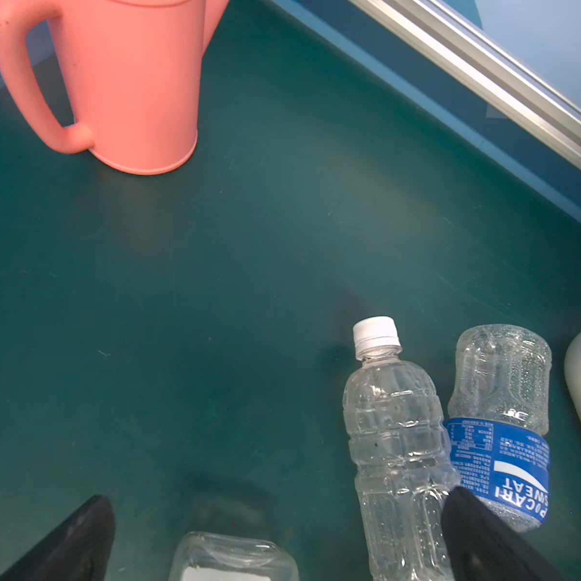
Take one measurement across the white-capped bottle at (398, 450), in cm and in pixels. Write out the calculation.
Real size ≈ 5.7 cm
Opposite edges: (352, 458), (449, 442)
Apparent size = √((449 - 352)² + (458 - 442)²) = 98 px
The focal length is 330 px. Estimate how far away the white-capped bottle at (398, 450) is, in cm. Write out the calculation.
Distance from the camera = focal length × real size / apparent size = 330 × 5.7 / 98 = 19.2 cm
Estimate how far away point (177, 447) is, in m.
0.205
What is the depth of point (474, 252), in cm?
33.3
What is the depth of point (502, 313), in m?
0.316
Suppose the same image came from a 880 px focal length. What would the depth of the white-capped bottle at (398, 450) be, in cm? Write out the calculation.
Distance from the camera = focal length × real size / apparent size = 880 × 5.7 / 98 = 51.2 cm
